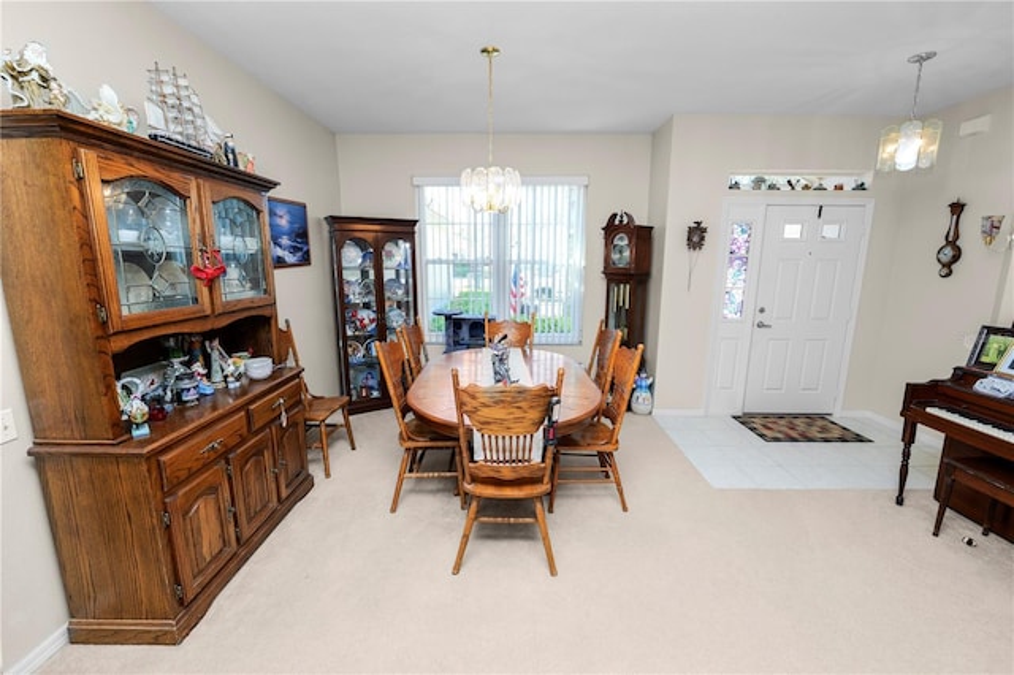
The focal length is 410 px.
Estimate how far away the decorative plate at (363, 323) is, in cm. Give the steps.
Edge pixels: (345, 322), (377, 322)
Actual span ≈ 31.7 cm
Span in the image = 377 - 345 = 32 px
Depth = focal length · actual span / span in the image = 410 · 31.7 / 32 = 406.2 cm
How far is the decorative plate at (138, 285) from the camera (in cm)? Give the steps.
Edge pixels: (132, 263), (132, 304)
Actual span ≈ 16.4 cm
Span in the image = 304 - 263 = 41 px
Depth = focal length · actual span / span in the image = 410 · 16.4 / 41 = 164.0 cm
